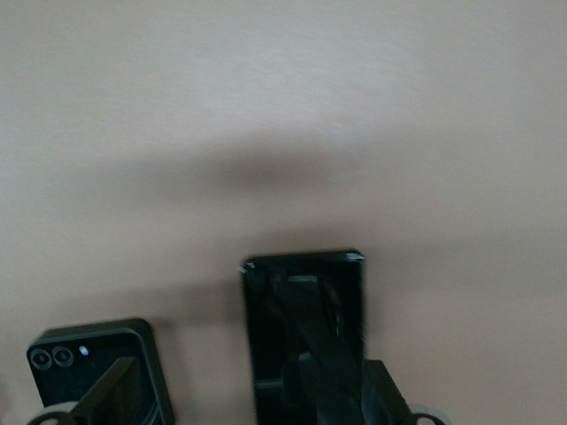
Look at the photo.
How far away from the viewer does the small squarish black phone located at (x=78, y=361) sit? 220 millimeters
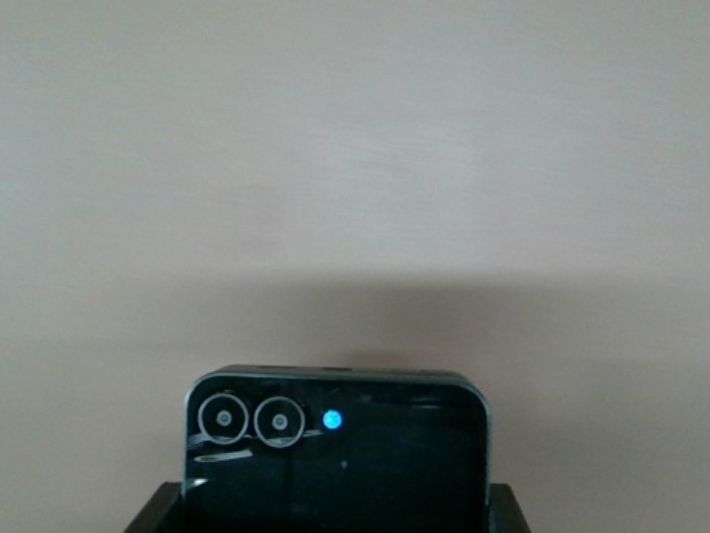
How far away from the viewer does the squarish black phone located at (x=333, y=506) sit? 135 millimeters
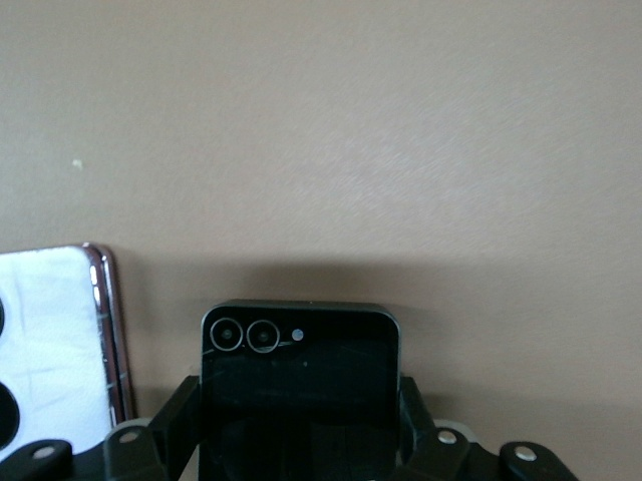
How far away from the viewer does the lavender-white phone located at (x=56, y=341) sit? 151 millimeters
